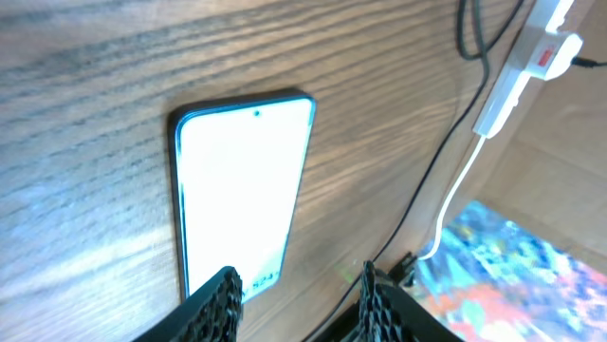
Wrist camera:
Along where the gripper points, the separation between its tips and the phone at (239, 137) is 2.5 in.
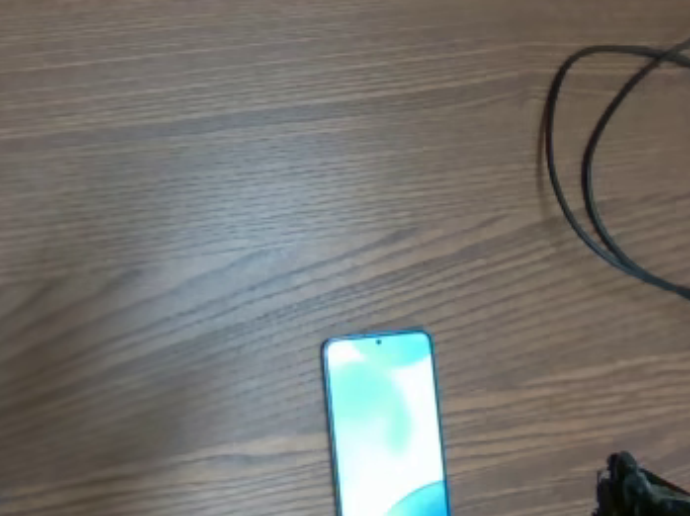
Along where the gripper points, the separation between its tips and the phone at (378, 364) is 11.1 in.
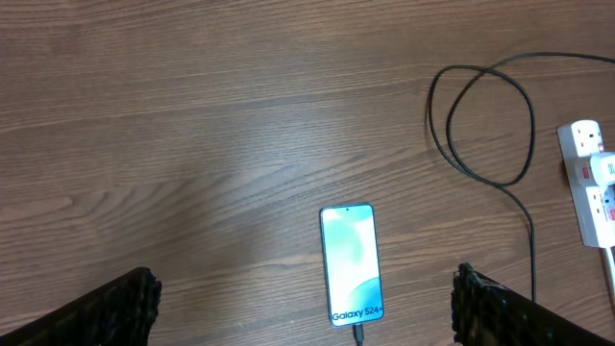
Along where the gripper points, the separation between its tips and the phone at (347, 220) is 11.1 in.
